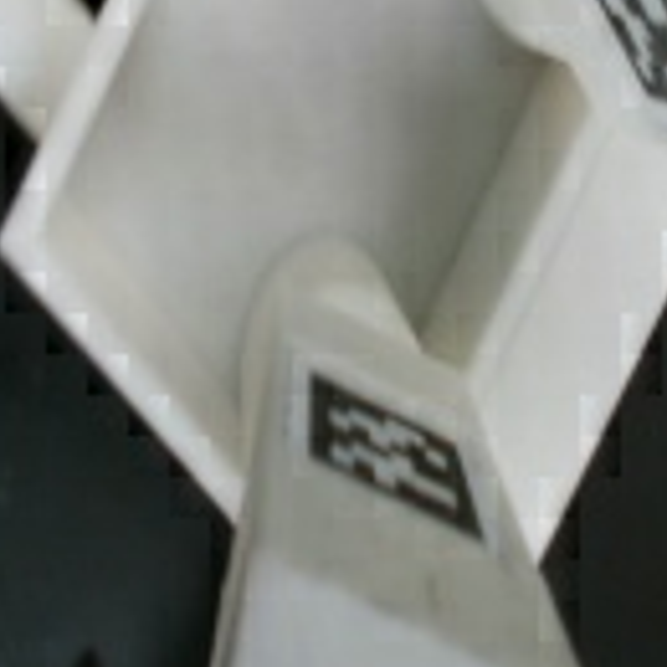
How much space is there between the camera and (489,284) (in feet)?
0.474

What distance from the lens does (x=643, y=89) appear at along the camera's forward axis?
0.113m

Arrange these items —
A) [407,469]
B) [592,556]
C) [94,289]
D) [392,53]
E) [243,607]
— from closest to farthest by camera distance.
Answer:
[243,607] → [407,469] → [94,289] → [392,53] → [592,556]

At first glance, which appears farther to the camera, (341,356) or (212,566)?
(212,566)

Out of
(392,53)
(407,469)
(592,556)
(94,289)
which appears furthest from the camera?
(592,556)

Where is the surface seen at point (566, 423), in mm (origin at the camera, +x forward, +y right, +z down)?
(141, 41, 9)

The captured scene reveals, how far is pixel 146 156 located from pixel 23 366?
0.032 meters

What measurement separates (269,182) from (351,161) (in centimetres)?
1.6

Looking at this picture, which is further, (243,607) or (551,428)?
(551,428)

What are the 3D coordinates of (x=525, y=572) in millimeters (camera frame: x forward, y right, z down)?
(84, 20, 14)

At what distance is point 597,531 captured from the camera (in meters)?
0.179

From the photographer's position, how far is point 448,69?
15.6 centimetres

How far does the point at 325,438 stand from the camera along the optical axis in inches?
3.47

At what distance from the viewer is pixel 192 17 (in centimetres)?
14.7

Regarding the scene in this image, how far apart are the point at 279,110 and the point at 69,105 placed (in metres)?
0.041

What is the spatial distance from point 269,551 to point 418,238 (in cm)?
9.8

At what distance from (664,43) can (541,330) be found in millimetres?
45

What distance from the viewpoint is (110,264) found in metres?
0.146

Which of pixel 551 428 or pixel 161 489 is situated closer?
pixel 551 428

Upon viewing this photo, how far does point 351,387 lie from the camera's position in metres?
0.103

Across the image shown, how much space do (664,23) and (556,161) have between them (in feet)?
0.142

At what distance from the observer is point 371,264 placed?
0.155 m

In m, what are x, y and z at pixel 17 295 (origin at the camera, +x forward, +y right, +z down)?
(0.152, -0.057, -0.004)
